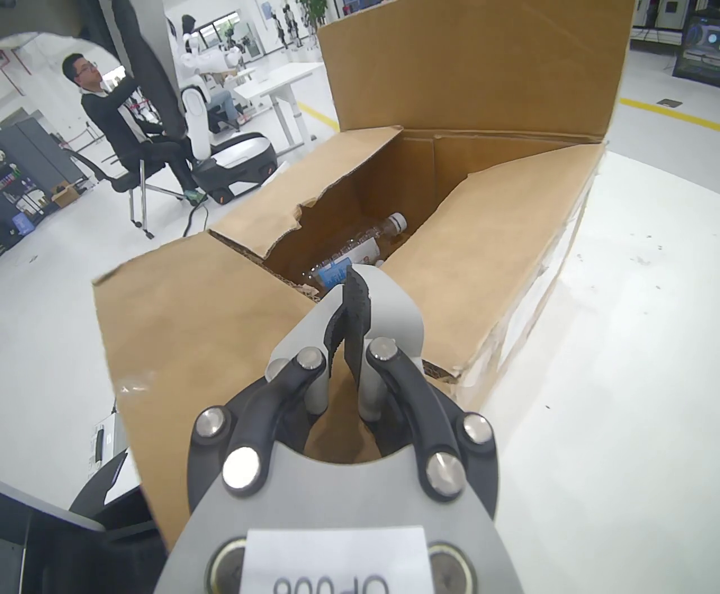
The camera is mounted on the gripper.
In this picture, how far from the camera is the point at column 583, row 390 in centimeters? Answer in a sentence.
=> Along the camera's viewing axis, the point at column 583, row 390 is 23.2 cm out.
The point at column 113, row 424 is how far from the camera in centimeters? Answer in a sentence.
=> The point at column 113, row 424 is at a depth of 106.9 cm.
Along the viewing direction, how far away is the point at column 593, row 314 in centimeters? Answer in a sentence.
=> The depth of the point at column 593, row 314 is 26.8 cm.
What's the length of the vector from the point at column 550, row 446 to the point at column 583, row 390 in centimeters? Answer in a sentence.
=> The distance separating the point at column 550, row 446 and the point at column 583, row 390 is roughly 6.3 cm.
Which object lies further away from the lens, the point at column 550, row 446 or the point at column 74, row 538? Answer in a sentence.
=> Between the point at column 550, row 446 and the point at column 74, row 538, the more distant from the lens is the point at column 74, row 538.
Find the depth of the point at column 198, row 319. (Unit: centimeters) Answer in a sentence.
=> Relative to the camera, the point at column 198, row 319 sits at a depth of 19.0 cm.
